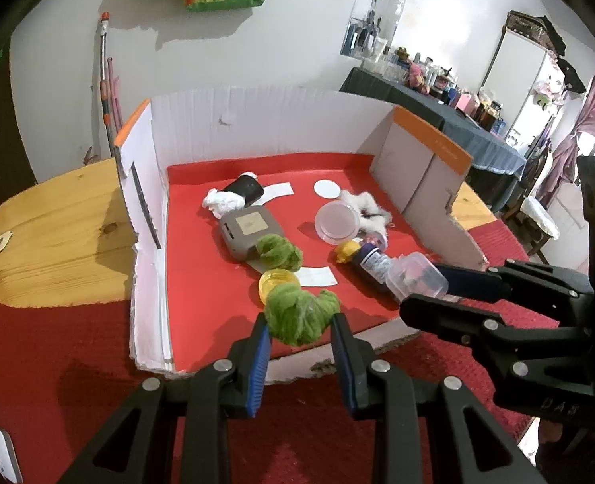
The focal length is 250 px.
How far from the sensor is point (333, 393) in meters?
0.143

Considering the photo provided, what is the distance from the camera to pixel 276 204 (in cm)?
25.3

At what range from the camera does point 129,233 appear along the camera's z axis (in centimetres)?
20.4

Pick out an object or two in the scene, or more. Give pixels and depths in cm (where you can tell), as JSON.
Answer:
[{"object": "green scrunchie", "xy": [301, 314], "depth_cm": 10.5}, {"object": "box", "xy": [261, 129], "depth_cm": 24.0}, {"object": "grey case", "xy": [247, 230], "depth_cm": 19.6}, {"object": "bench", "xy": [62, 229]}, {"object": "yellow cap", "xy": [275, 281]}]

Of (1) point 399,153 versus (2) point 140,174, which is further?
(1) point 399,153

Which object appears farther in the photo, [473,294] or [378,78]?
[378,78]

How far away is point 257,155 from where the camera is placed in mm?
260

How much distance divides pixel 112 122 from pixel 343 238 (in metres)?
1.174

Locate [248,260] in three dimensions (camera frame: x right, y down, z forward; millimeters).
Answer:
(-40, 15, 196)

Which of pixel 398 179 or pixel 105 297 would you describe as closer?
pixel 105 297

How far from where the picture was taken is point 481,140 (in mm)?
792

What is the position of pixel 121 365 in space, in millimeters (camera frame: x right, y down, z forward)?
(-128, 86, 125)

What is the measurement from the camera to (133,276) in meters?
0.121

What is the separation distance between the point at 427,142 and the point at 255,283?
0.743 feet

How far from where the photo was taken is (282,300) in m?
0.109

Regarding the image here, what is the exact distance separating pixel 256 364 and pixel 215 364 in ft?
0.050

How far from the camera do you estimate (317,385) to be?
0.146m

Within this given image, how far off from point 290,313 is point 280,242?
0.079 meters
